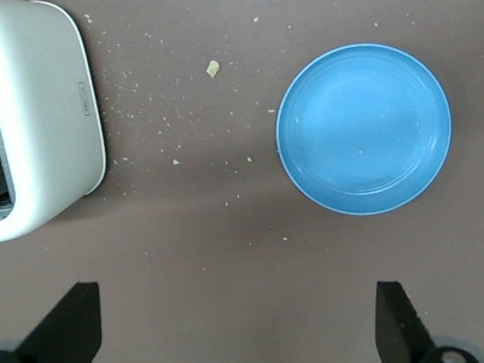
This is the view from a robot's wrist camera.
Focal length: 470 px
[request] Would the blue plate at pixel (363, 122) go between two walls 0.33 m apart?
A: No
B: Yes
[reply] B
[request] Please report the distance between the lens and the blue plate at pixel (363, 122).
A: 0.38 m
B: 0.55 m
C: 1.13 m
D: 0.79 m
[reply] B
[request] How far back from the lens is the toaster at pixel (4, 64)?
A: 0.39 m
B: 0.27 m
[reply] A
